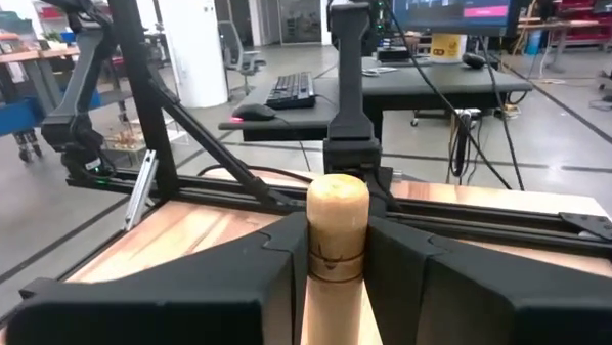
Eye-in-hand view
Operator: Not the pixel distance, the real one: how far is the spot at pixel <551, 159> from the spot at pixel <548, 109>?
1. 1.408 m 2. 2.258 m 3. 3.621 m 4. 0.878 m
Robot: 1
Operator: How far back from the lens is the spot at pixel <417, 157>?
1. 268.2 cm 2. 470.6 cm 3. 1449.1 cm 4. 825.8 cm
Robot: 1
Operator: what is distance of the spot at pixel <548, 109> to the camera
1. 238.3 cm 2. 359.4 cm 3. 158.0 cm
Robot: 2
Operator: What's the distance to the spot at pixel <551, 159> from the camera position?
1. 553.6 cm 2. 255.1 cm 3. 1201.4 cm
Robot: 2
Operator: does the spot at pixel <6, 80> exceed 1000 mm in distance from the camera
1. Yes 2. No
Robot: 1
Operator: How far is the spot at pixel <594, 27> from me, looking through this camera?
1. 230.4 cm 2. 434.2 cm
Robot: 2
